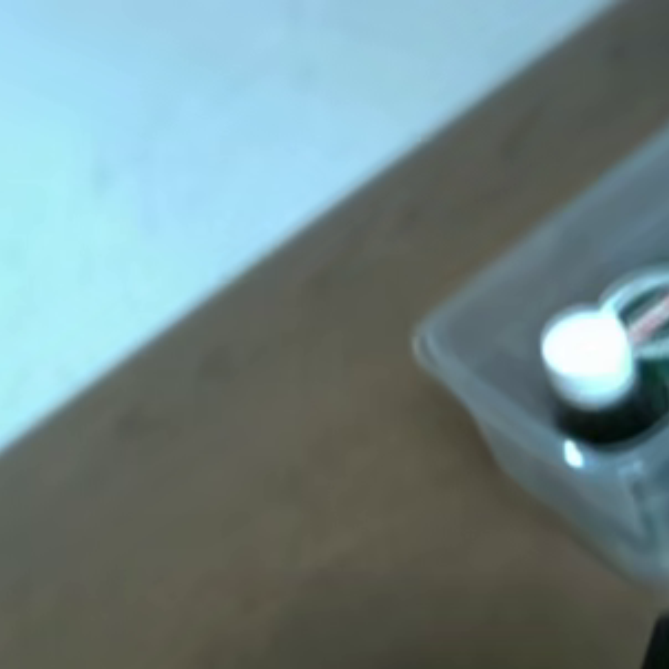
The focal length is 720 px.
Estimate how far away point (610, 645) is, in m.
0.302
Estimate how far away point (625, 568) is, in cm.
32.1
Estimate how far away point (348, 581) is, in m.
0.388
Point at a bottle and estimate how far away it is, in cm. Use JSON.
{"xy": [612, 402], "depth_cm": 26.9}
